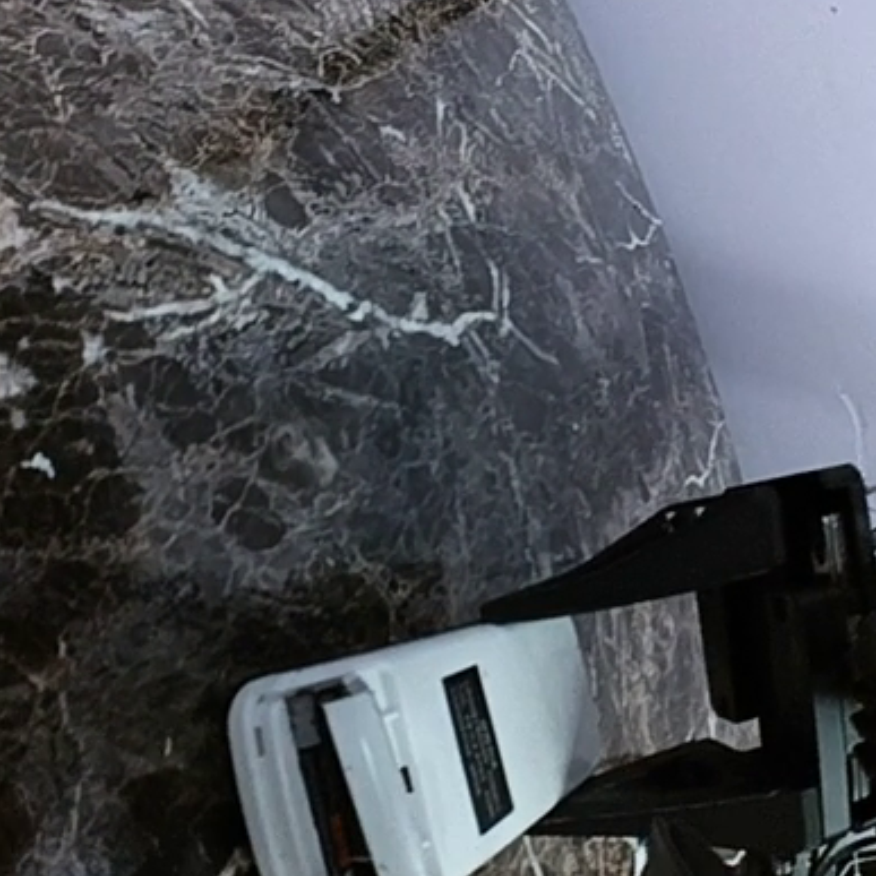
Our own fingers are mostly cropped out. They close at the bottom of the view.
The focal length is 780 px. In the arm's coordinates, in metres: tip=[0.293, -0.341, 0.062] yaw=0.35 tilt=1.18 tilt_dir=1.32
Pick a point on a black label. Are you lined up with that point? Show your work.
Black label: pixel (485, 773)
Going straight down, the gripper lands at: (187, 847)
Gap right in the image ≈ 0.068 m
Gap up in the image ≈ 0.015 m
Image right, in the arm's axes = (cos(yaw), sin(yaw)) = (cos(0.35), sin(0.35)) = (0.939, 0.343)
Image up, in the arm's axes = (-sin(yaw), cos(yaw)) = (-0.343, 0.939)
Move = gap right * image right + gap up * image up = 0.068 * (0.939, 0.343) + 0.015 * (-0.343, 0.939) = (0.059, 0.037) m
Target = tip + move = (0.293, -0.341) + (0.059, 0.037) = (0.352, -0.304) m
Length of the move = sqrt(0.059^2 + 0.037^2) = 0.070 m
Lined up (within 0.02 m)? 0.070 >= 0.02, so no
